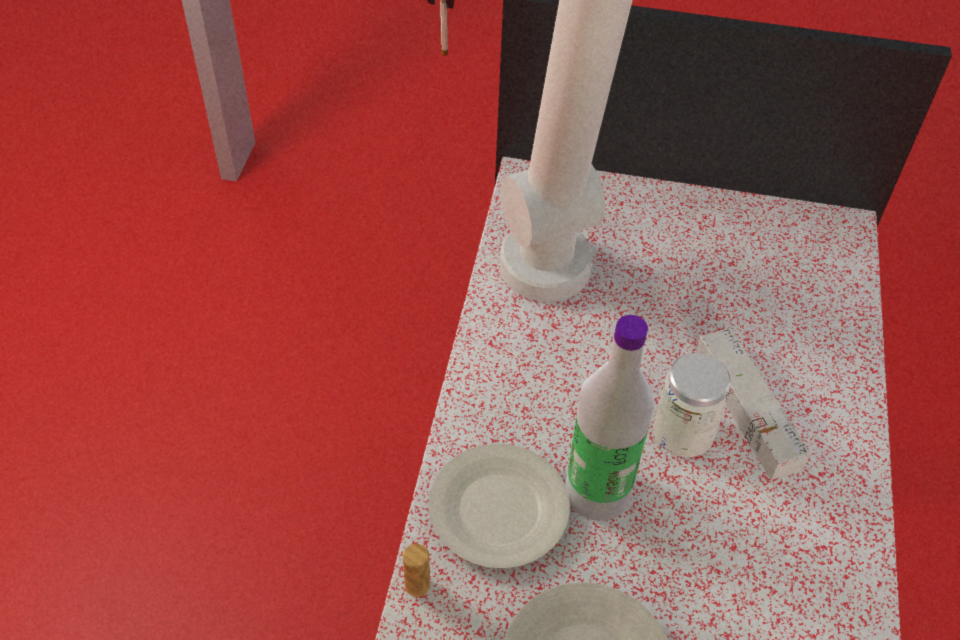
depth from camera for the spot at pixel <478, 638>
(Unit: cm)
about 113.1 centimeters

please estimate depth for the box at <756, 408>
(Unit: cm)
about 127.9 centimeters

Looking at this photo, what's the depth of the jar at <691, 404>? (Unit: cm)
about 119.6 centimeters

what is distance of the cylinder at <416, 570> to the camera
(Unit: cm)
about 111.0 centimeters

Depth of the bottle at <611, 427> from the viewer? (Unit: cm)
about 107.8 centimeters

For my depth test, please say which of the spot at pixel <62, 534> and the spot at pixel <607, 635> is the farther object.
the spot at pixel <62, 534>

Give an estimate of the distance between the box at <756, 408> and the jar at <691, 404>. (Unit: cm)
about 12.5 centimeters

